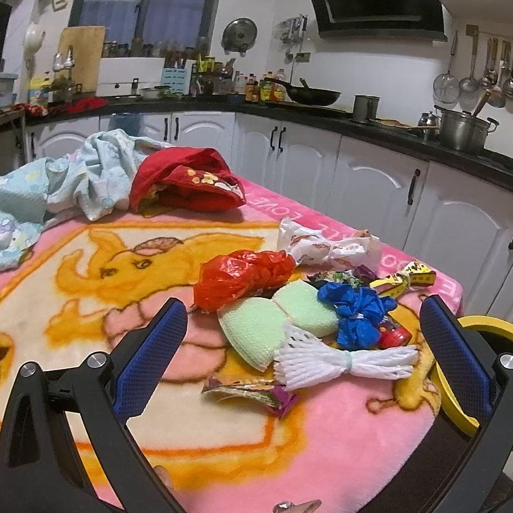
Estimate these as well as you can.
(1) Do you have the purple snack wrapper in sight? Answer yes or no.
Solution: Yes
(2) Point to a yellow wrapper, then give the depth in cm.
Solution: x=410, y=278, 39.0 cm
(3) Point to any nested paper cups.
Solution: I don't see any nested paper cups in this image.
